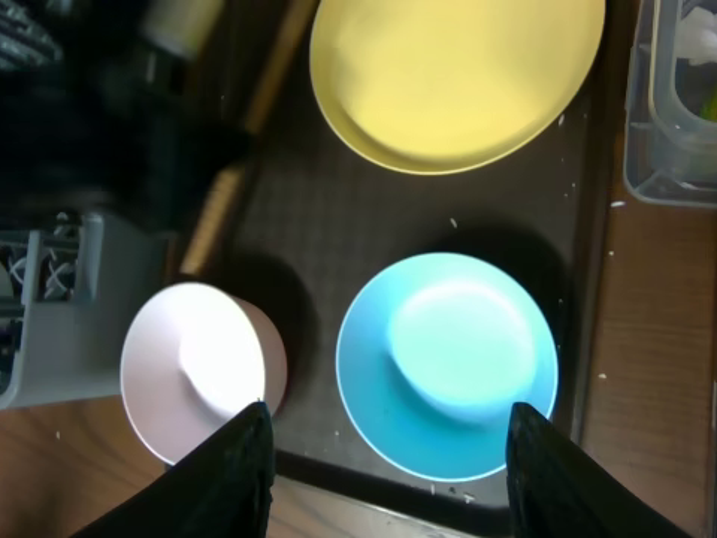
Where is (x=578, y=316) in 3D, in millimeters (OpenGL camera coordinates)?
(127, -27, -273)

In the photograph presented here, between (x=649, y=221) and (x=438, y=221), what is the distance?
0.12 metres

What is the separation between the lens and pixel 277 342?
1.095 feet

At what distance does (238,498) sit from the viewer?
8.3cm

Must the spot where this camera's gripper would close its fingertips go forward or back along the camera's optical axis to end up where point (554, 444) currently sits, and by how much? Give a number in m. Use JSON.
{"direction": "back", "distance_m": 0.018}

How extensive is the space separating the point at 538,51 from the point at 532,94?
27 millimetres

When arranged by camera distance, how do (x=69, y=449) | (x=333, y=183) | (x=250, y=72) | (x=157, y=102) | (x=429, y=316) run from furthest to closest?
(x=69, y=449), (x=250, y=72), (x=333, y=183), (x=429, y=316), (x=157, y=102)

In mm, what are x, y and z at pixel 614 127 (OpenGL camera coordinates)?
(148, 82, -272)

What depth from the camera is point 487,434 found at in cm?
28.1

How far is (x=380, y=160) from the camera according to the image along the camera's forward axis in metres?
0.32

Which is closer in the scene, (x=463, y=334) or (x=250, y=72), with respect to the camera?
(x=463, y=334)

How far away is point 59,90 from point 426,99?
0.669 ft

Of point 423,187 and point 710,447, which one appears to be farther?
point 423,187

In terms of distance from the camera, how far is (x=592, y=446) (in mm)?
267

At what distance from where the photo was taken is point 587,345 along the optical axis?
0.27 meters

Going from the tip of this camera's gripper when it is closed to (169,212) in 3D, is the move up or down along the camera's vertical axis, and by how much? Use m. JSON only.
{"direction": "up", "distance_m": 0.063}

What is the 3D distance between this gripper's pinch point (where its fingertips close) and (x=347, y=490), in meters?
0.25

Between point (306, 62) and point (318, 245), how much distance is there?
0.14 m

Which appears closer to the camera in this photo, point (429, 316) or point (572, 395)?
point (572, 395)

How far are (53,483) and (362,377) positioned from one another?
1.063 feet

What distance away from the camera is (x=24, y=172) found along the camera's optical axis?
0.21 m

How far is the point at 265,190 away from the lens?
0.36 m

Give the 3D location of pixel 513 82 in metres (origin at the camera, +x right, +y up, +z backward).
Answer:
(0.095, 0.115, -0.293)

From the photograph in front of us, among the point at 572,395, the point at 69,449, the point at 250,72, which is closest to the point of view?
the point at 572,395

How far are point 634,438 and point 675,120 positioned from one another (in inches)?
6.97

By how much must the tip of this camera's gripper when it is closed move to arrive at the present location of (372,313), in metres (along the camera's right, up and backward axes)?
(0.004, 0.007, -0.205)

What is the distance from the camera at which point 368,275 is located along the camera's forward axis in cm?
32.7
